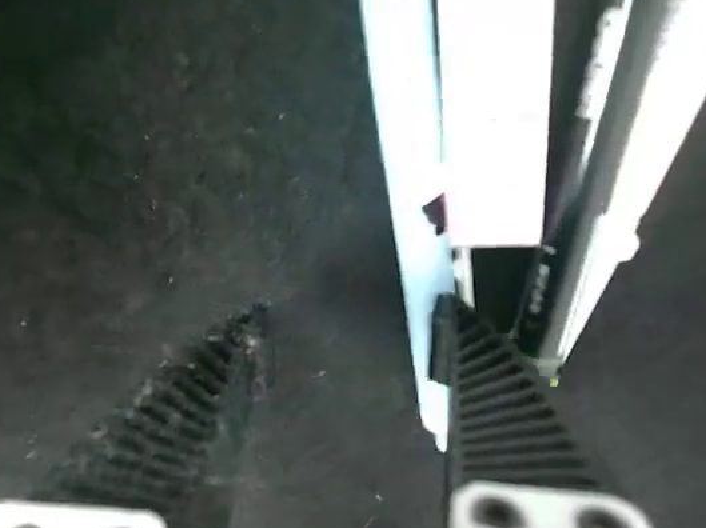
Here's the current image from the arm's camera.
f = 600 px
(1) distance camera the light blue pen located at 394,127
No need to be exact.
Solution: About 11cm.
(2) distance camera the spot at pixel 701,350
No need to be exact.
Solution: About 14cm.
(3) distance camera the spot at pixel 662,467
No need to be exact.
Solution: About 17cm.
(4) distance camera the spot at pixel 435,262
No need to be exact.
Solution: About 13cm.
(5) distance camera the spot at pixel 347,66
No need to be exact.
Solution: About 11cm.
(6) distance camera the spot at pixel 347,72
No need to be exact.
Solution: About 11cm.
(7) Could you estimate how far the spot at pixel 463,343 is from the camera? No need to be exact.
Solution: About 12cm.
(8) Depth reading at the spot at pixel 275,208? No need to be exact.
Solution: About 13cm.
